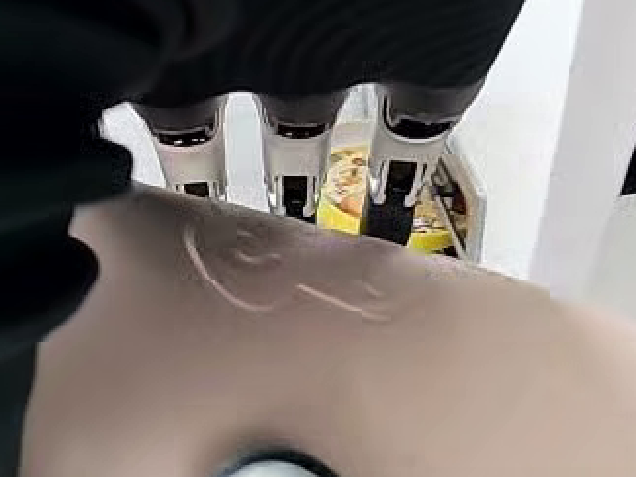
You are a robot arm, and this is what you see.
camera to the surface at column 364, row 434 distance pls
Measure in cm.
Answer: 9.1
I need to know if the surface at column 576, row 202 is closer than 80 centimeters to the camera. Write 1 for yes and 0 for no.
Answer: 1
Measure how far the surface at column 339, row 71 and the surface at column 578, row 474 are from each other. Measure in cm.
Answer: 7.5
